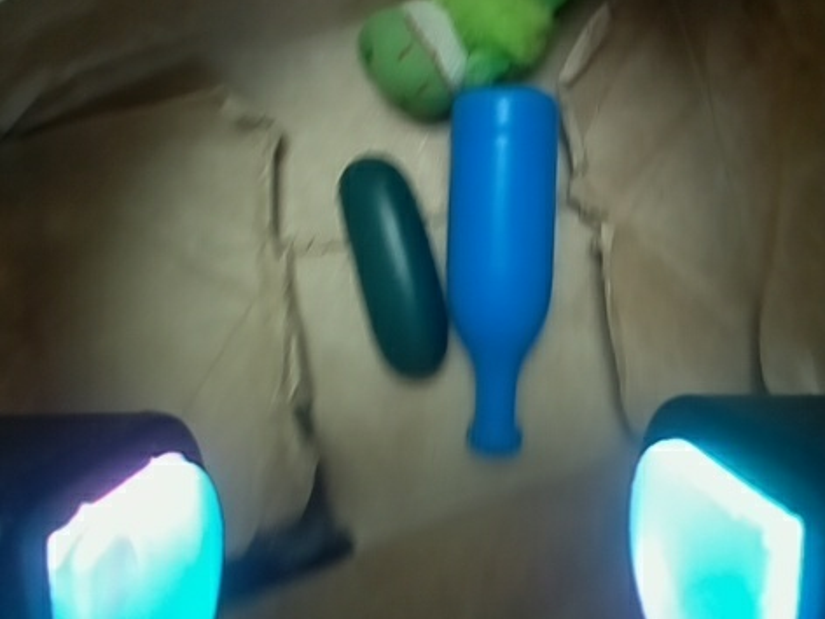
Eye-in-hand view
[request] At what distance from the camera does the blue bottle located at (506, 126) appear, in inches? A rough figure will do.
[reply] Its depth is about 7 in.
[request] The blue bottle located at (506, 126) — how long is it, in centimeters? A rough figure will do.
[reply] 11 cm, roughly.
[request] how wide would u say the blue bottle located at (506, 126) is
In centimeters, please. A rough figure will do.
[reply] About 3 cm, judging by the image.
